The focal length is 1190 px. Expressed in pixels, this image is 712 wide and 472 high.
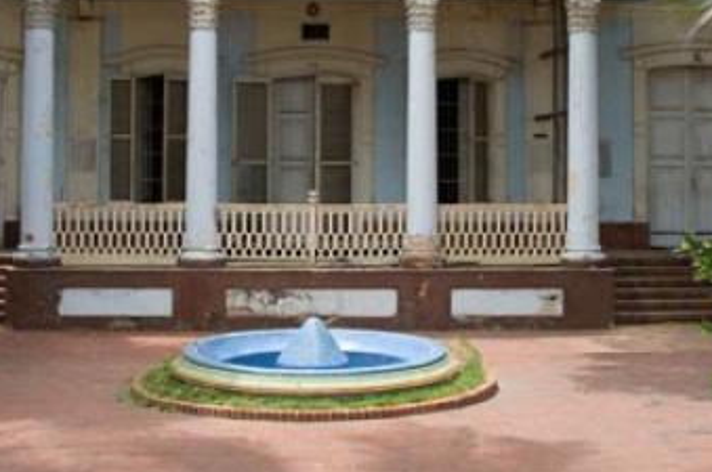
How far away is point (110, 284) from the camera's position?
13.1m

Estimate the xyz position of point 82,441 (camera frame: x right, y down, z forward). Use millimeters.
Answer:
(-1794, 1343, 7976)

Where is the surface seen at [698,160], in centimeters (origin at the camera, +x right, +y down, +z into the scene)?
(462, -102, 1595)

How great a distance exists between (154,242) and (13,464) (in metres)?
6.31

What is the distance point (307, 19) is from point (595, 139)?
4297 mm

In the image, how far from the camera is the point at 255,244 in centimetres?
1344

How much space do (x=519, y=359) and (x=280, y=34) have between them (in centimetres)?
621

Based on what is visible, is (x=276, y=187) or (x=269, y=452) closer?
(x=269, y=452)

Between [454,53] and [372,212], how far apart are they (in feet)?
11.0

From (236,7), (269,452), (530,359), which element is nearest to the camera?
(269,452)

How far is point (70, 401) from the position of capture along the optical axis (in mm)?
9337

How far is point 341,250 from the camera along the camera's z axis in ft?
44.1

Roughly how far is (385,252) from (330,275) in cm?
78

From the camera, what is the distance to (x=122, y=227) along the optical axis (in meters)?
13.5

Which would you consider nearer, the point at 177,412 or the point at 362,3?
the point at 177,412

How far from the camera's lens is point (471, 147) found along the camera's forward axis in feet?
52.5

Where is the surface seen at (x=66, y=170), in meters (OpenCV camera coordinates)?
(-3.80, -0.86, 15.59)

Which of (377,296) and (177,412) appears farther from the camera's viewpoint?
(377,296)

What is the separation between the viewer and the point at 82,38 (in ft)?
51.0

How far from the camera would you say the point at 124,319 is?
13127 mm

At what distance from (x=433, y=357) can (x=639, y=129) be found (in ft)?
23.2

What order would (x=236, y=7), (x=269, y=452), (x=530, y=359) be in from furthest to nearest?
(x=236, y=7)
(x=530, y=359)
(x=269, y=452)

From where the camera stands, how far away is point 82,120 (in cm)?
1558
